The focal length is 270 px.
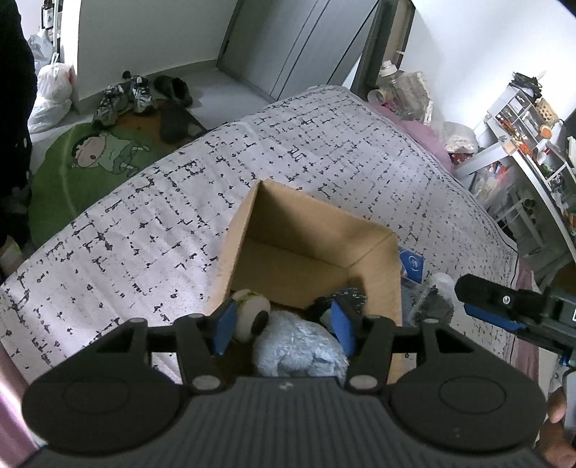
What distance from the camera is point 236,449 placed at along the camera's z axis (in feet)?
0.127

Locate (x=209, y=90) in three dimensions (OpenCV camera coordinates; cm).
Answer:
(-40.6, -80.5, 124.4)

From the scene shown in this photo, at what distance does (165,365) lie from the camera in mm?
208

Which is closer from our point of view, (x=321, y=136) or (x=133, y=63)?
(x=321, y=136)

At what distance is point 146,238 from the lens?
0.837 ft

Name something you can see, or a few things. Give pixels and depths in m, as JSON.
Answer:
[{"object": "pale blue plush", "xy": [302, 346], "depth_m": 0.201}, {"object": "burger plush", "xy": [248, 317], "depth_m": 0.214}, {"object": "open cardboard box", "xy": [374, 252], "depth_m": 0.286}, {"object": "blue packet", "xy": [410, 266], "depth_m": 0.352}, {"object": "green rug", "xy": [94, 158], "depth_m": 0.766}]

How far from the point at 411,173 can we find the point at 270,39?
1.163m

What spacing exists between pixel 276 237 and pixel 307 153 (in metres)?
0.203

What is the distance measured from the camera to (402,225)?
1.397 ft

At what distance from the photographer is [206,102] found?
118.2 centimetres

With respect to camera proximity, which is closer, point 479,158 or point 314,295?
point 314,295

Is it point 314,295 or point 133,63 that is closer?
point 314,295

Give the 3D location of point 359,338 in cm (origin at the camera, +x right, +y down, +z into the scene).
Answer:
(2.8, 3.7, 9.3)

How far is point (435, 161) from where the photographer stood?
2.123 ft

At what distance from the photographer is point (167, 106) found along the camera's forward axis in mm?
1014

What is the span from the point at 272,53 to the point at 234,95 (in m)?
0.320

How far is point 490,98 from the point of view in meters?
0.762

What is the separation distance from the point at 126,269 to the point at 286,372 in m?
0.179
